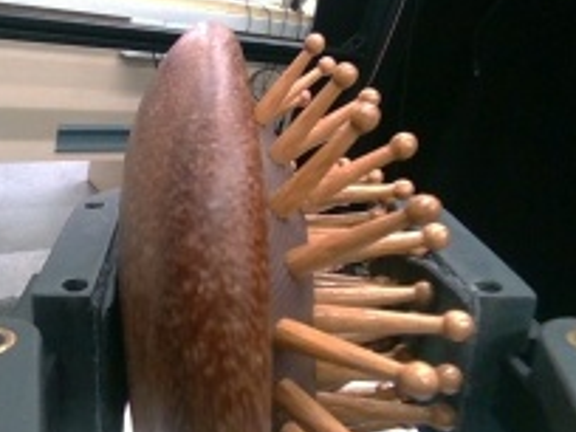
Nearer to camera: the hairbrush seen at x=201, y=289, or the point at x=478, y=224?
The hairbrush seen at x=201, y=289.
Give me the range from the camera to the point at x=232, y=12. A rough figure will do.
5 feet.
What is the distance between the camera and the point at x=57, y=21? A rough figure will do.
3 feet.
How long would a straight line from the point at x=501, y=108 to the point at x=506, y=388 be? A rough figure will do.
5 feet.
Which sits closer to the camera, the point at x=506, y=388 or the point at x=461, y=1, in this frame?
The point at x=506, y=388.
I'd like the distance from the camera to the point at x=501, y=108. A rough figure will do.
5 feet.
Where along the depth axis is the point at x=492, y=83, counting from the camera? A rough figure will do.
5 feet.
